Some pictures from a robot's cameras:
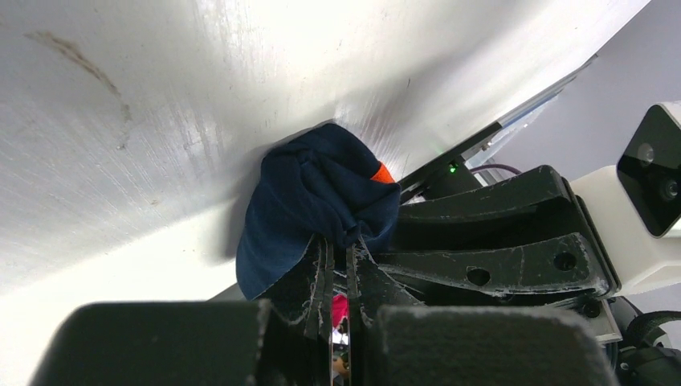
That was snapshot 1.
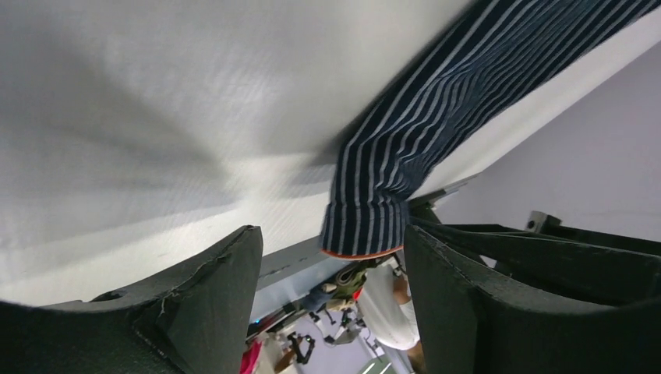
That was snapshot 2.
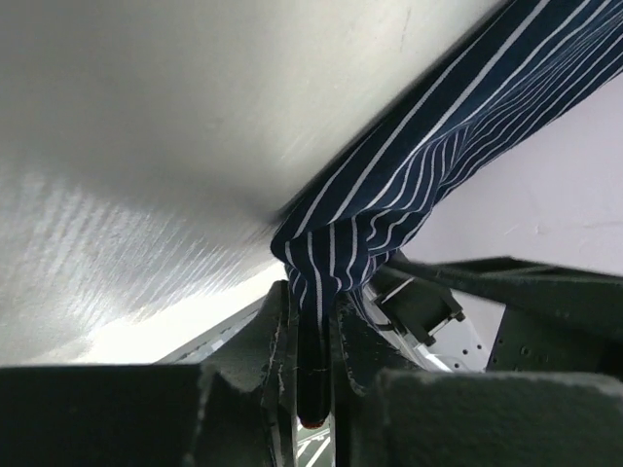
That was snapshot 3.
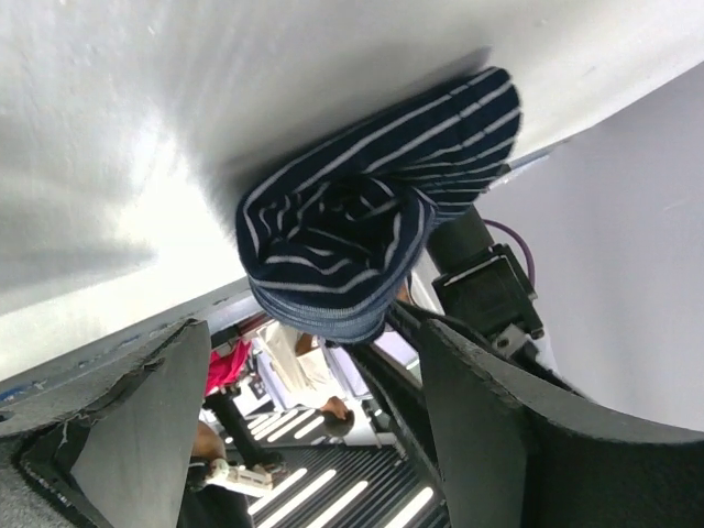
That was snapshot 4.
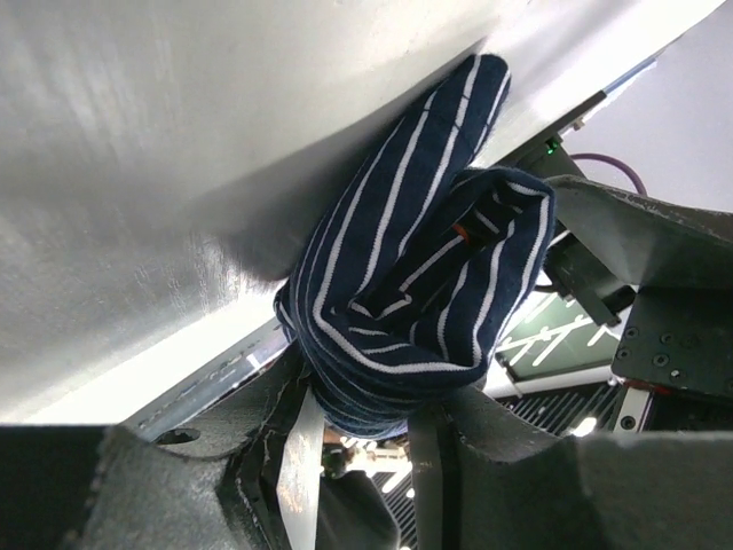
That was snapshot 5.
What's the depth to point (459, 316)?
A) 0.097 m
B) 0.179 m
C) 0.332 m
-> A
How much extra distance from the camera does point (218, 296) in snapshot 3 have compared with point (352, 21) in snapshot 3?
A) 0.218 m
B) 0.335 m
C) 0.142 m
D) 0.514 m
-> C
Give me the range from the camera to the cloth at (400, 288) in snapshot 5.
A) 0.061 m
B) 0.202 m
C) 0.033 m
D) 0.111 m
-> D
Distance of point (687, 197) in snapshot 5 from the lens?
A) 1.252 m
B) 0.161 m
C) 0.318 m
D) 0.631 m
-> D
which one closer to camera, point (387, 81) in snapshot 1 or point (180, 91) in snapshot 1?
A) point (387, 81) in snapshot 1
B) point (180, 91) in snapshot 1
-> B
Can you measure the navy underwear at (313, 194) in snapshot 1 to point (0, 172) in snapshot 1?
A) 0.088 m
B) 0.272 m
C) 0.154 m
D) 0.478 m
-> A
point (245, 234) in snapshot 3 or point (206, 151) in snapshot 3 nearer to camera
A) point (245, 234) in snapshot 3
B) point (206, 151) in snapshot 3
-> B
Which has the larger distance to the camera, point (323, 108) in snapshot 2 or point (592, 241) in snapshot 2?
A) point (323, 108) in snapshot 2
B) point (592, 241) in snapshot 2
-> B
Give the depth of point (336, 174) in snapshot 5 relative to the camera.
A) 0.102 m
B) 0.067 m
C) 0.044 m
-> A
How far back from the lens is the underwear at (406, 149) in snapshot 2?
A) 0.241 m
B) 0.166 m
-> B
